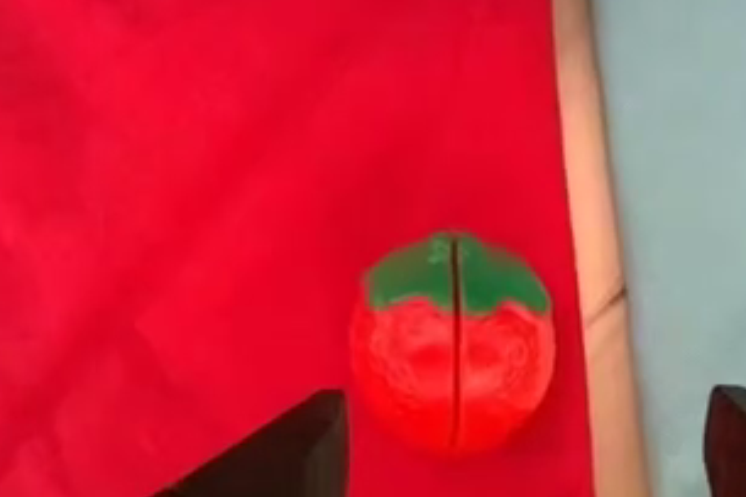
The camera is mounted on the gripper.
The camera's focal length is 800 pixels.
the small red plastic strawberry_width: 0.040 m.
the small red plastic strawberry at (453, 343) distance from the red cloth at (86, 106): 0.121 m.
farther one between the small red plastic strawberry and the red cloth: The red cloth.
